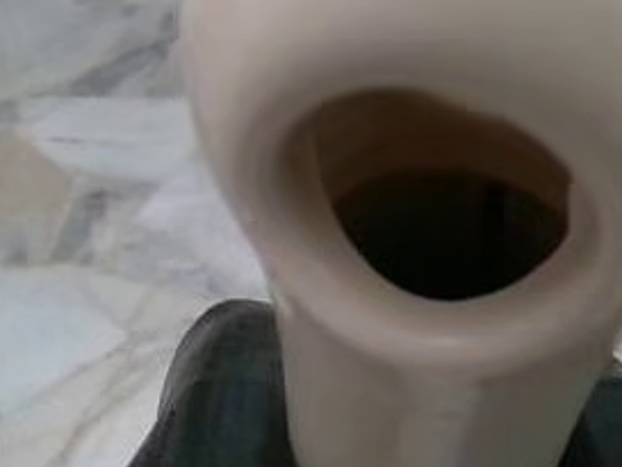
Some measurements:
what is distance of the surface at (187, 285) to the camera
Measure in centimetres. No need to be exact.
114

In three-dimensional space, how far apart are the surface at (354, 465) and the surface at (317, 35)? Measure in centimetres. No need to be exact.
3

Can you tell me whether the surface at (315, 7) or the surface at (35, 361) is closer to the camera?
surface at (315, 7)

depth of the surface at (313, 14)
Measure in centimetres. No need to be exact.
6

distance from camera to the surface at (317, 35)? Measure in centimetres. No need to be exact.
6

